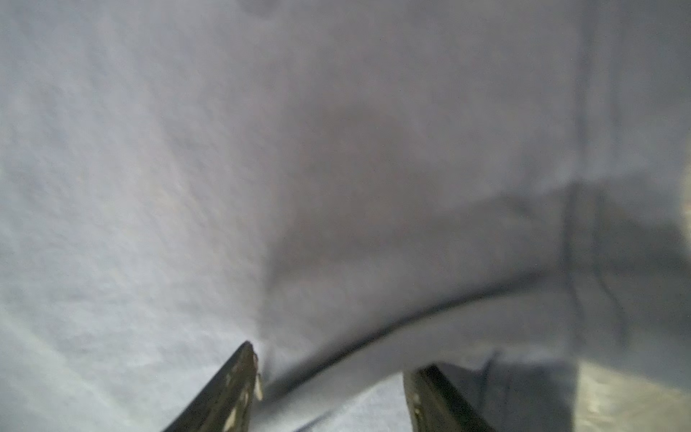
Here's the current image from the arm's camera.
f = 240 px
the spot at pixel (211, 85) observed depth:
7.7 centimeters
the spot at pixel (86, 22) camera range:
7.7 centimeters
the spot at pixel (260, 13) depth value:
7.0 centimeters
the spot at pixel (337, 175) z-depth:
7.9 centimeters
the spot at pixel (551, 183) ↔ the spot at pixel (337, 175) distance:
6.3 centimeters
depth of the spot at pixel (551, 183):
7.0 centimeters
the spot at pixel (475, 38) depth (from camera):
6.3 centimeters
range the spot at pixel (475, 38) to the spot at pixel (86, 22):
11.7 centimeters
